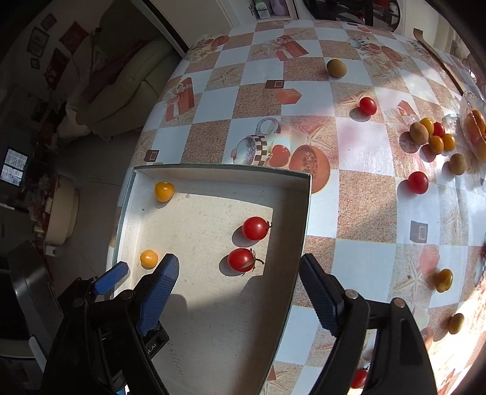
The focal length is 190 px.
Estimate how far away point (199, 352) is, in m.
0.161
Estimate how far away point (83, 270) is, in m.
1.206
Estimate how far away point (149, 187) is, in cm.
23.8
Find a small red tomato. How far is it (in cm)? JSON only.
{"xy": [367, 103], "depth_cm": 14.4}
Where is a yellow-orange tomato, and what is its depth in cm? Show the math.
Position in the image: (164, 190)
Opposite edges: (164, 181), (164, 202)
Apparent span = 202 - 181 = 21 px
Real span ≈ 2.4 cm
Distance from the camera = focal length · real span / apparent span = 190 · 2.4 / 21 = 21.7 cm
